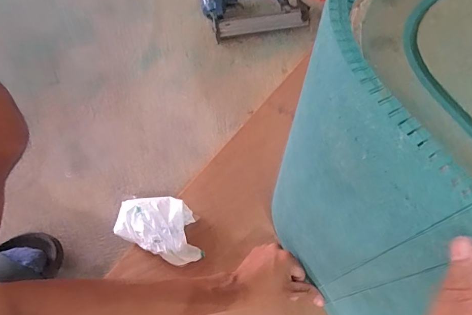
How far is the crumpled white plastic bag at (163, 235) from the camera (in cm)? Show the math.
Opposite edges: (118, 211), (203, 256)
Physical span ≈ 15.8 cm
Span in the image = sqrt((203 - 118)^2 + (256 - 211)^2) = 96 px
Focal length ≈ 350 px
Depth = focal length * physical span / span in the image = 350 * 15.8 / 96 = 57.6 cm
